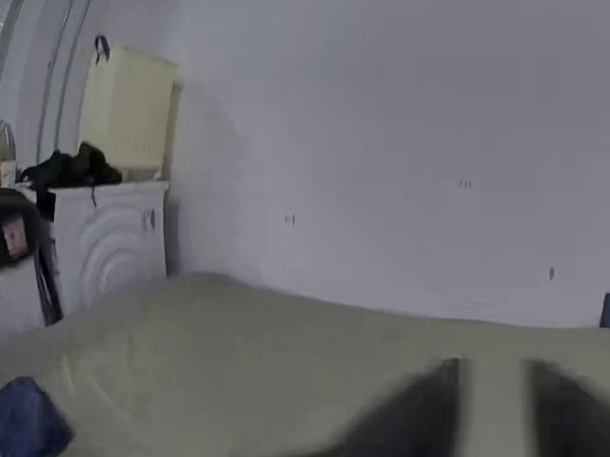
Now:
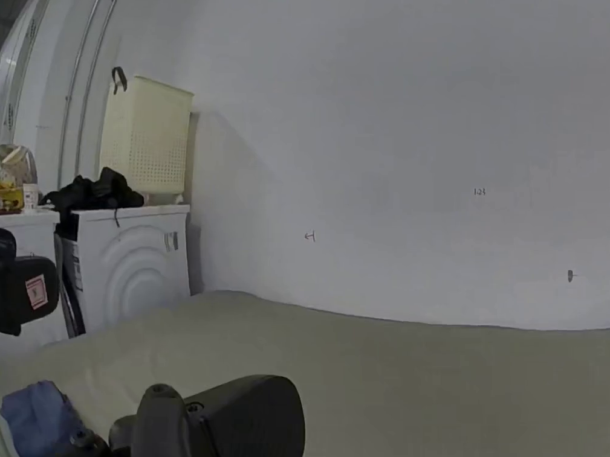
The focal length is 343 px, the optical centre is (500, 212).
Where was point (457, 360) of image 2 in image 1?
[437, 355]
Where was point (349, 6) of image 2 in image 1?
out of view
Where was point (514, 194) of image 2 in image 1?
[501, 188]
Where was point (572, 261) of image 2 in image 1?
[555, 259]
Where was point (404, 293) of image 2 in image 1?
[384, 283]
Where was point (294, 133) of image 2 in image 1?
[279, 112]
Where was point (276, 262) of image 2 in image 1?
[255, 244]
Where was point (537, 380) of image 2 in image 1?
[517, 381]
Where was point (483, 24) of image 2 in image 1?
[482, 12]
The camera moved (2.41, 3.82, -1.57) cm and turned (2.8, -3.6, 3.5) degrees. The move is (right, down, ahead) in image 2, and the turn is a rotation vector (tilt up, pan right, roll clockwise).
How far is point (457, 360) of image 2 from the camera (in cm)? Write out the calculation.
In image 1: (437, 355)
Lens distortion: too large to triangulate
Depth by eye ~ 85.8 cm
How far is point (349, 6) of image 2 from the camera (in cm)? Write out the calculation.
In image 1: out of view, so can't triangulate
Depth by eye ~ 115.6 cm
